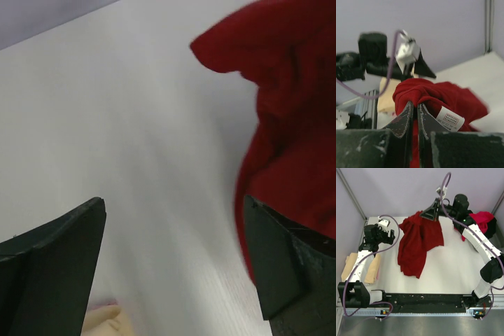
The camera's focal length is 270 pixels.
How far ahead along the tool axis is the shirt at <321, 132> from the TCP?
about 0.145 m
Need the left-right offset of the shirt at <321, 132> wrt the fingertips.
right: 0.165 m
